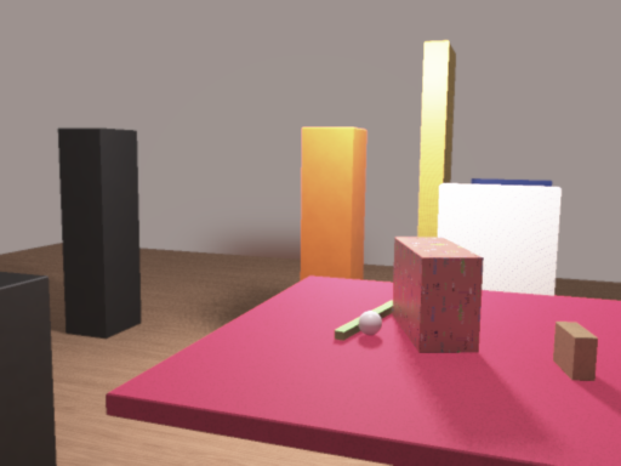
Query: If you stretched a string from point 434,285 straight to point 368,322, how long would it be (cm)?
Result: 14.0
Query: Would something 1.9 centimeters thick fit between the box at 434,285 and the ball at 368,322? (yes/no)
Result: Yes.
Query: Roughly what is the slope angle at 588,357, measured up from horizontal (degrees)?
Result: 90
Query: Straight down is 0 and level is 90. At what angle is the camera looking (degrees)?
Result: 83
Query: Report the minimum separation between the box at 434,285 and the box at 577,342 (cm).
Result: 10.6
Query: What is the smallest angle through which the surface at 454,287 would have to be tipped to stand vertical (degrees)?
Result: 0
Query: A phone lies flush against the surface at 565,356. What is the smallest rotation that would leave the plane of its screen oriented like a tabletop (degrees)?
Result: 90
